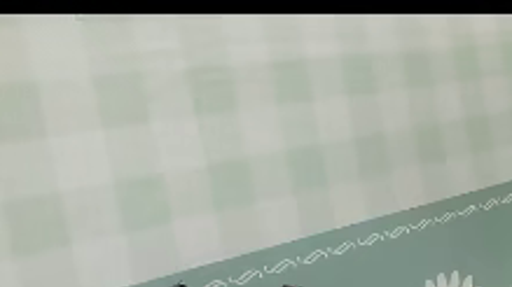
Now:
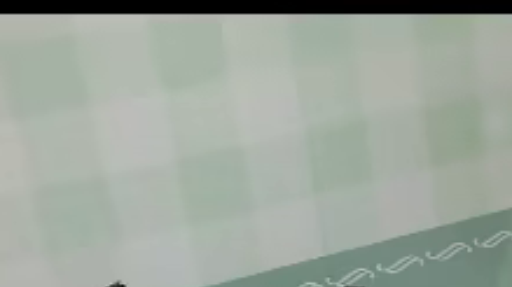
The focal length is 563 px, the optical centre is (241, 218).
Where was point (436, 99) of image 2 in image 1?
[297, 147]
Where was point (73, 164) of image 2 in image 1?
[38, 183]
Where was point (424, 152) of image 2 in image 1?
[293, 184]
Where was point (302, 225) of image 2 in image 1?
[212, 235]
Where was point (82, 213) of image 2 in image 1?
[44, 222]
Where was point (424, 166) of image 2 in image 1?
[294, 194]
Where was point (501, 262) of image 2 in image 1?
[352, 266]
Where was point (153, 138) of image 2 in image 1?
[100, 166]
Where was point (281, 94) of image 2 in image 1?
[193, 138]
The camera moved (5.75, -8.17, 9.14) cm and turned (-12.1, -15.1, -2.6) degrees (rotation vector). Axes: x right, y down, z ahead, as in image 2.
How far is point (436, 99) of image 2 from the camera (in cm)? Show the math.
Match in image 1: (297, 147)
Lens distortion: small
Without the rotation = (297, 147) rotated by (12.1, 15.1, 2.6) degrees = (469, 18)
Parallax in y = 18 - 99 = -81 px
Pixels from centre = 18 - 218 = -200 px
Depth = (focal length × move down - pixels from centre × move ahead) / parallax = (563 × (-8.17) - (-200) × 9.14) / (-81) = (-4599.71 - (-1828)) / (-81) = -2771.71 / (-81) = 34.2 cm
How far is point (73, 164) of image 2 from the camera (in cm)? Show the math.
Match in image 1: (38, 183)
Lens distortion: small
Without the rotation = (38, 183) rotated by (12.1, 15.1, 2.6) degrees = (195, 59)
Parallax in x = 195 - 73 = 122 px
Pixels from centre = 195 - 241 = -46 px
Depth = (focal length × move right - pixels from centre × move ahead) / parallax = (563 × 5.75 - (-46) × 9.14) / 122 = (3237.25 - (-420.44)) / 122 = 3657.69 / 122 = 30.0 cm
